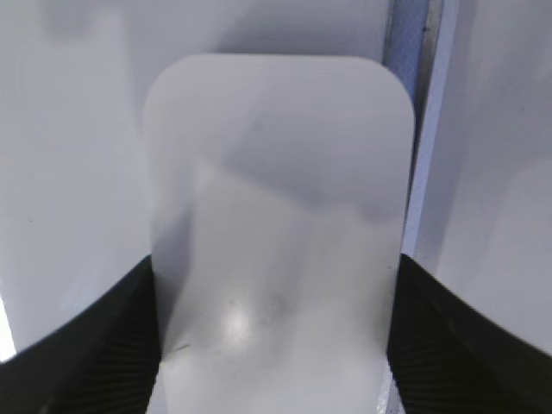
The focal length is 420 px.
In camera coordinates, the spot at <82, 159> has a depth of 0.119 m.
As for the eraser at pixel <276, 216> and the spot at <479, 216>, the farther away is the spot at <479, 216>.
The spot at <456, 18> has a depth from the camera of 0.116 m.
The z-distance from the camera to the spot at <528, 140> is 0.132 m.
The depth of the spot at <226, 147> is 0.099 m.
